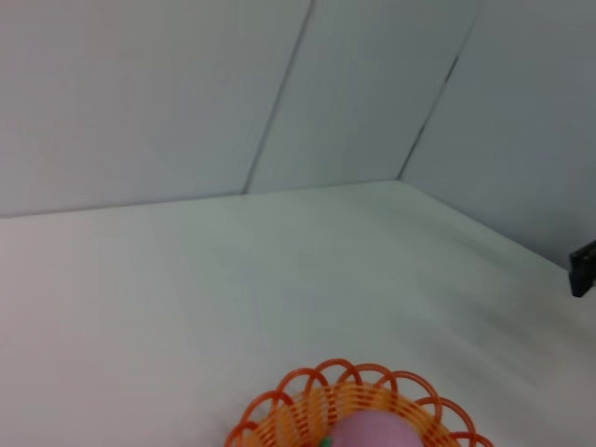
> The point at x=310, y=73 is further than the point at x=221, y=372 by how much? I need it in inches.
About 9.9 in.
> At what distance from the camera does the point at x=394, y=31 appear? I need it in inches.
About 27.2 in.
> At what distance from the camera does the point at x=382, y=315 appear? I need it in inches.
About 19.8 in.
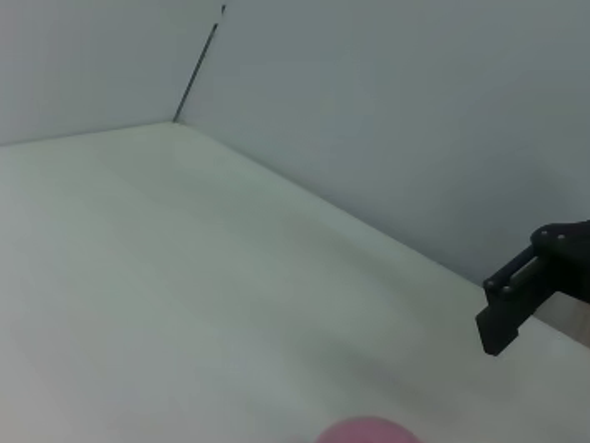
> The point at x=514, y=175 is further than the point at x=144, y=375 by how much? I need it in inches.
About 13.4 in.
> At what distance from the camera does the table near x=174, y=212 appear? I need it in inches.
About 28.0 in.
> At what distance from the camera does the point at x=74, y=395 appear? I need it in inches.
About 17.8 in.
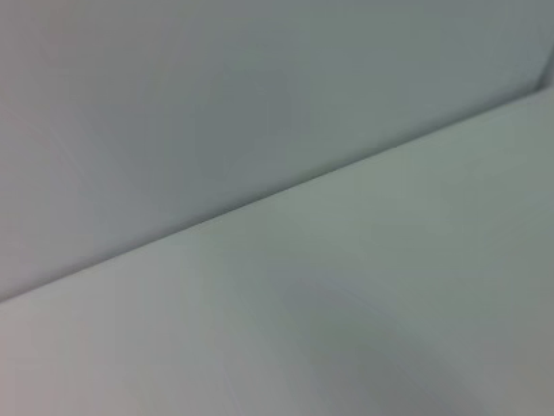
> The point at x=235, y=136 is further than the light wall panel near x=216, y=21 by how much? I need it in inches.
About 2.0 in.
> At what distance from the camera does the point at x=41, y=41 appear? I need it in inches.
About 10.0 in.
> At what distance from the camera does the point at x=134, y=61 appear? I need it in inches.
About 11.1 in.
